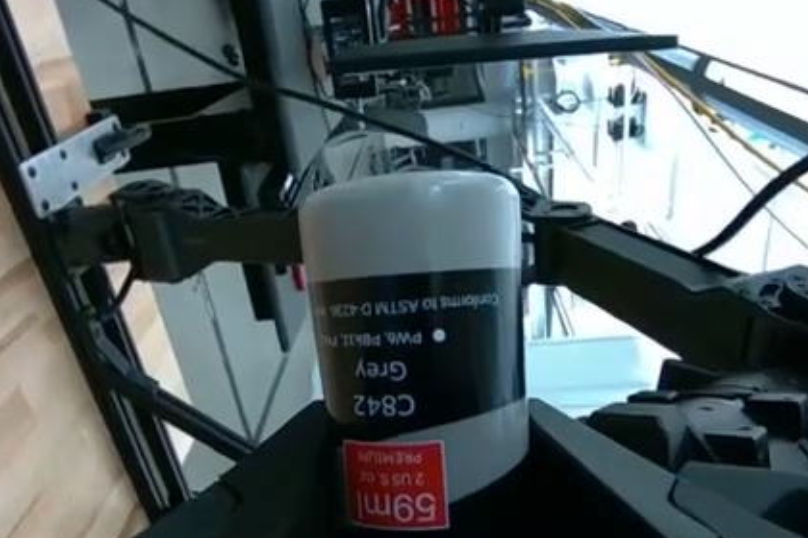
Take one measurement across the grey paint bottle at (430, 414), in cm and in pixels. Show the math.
True size ≈ 2.7 cm
Endpoints: (333, 420), (525, 410)
Size in pixels = sqrt((525 - 333)^2 + (420 - 410)^2) = 192 px
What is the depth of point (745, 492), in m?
0.118
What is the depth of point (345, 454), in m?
0.086
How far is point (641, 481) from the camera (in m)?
0.074
